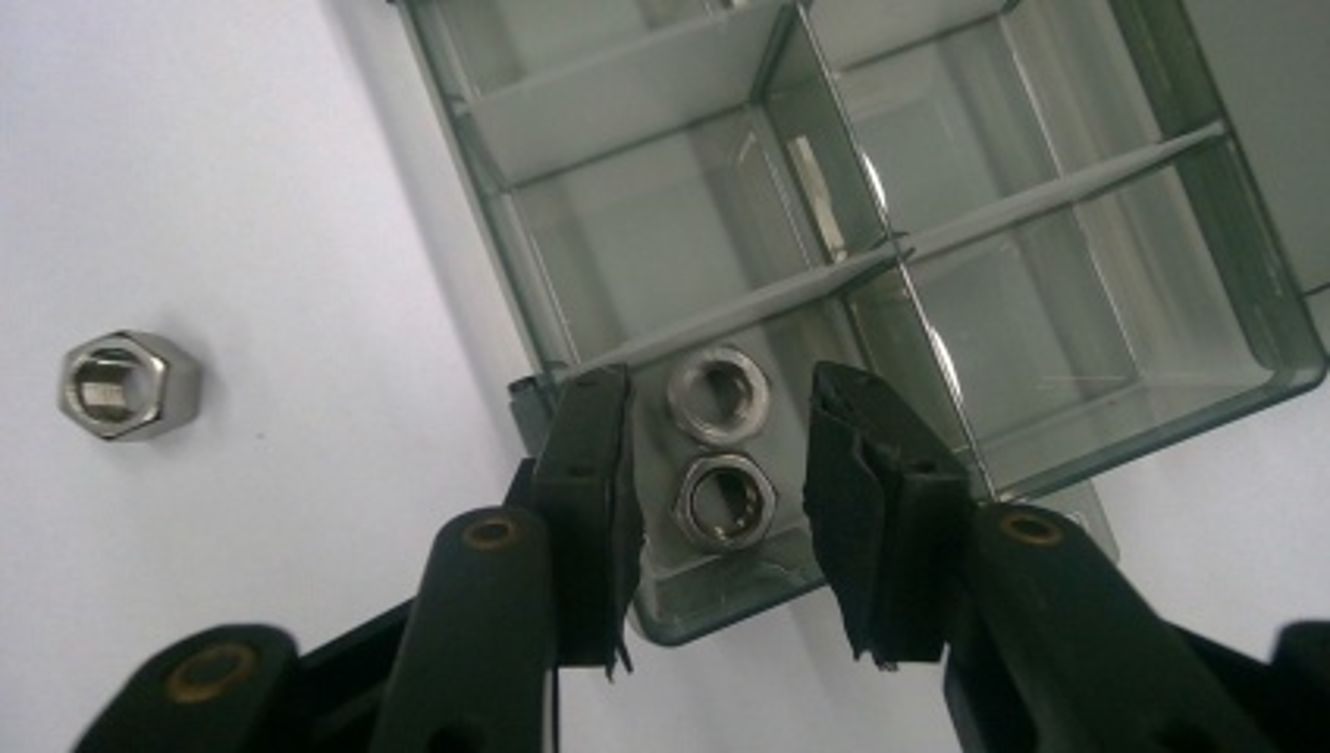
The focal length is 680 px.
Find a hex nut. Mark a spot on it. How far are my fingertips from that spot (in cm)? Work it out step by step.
Where the fingertips would meet: pixel (717, 416), depth ≈ 11.2 cm
Hex nut: pixel (130, 381), depth ≈ 14.8 cm
Forward = object depth − fingertip depth = 14.8 − 11.2 = 3.6 cm
Right of the fingertips ≈ -12.6 cm
Down from the fingertips ≈ -0.5 cm
Distance = √(forward² + right² + down²) = √(3.6² + (-12.6)² + (-0.5)²) = 13.1 cm
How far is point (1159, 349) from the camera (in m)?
0.16
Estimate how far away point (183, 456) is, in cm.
14.9
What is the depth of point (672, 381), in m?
0.15
